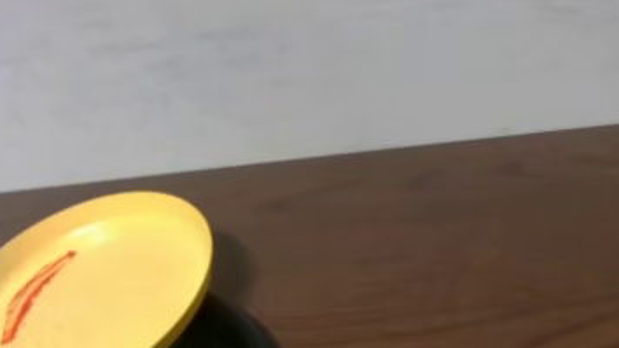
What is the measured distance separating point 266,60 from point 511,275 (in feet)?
1.11

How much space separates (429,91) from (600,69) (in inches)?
7.11

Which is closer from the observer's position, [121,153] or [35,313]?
[35,313]

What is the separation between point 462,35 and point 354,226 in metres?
0.23

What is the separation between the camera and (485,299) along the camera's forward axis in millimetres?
366

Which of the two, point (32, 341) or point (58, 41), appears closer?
point (32, 341)

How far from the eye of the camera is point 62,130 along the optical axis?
2.162 ft

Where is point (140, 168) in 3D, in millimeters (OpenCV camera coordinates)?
(-183, -4, 670)

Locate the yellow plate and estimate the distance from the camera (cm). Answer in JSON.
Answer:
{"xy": [74, 299], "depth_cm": 41.7}

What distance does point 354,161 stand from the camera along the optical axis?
2.006 ft

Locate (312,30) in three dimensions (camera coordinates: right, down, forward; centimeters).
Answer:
(0.6, -14.0, 58.2)

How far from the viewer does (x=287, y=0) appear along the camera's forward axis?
572 millimetres

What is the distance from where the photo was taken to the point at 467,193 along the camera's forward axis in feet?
1.66

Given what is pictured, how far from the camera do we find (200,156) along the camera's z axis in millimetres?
656

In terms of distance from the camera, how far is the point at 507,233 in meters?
0.43

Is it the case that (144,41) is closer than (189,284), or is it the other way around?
(189,284)

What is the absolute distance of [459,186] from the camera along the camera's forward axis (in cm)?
52.0

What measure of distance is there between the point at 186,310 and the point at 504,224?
25.5cm
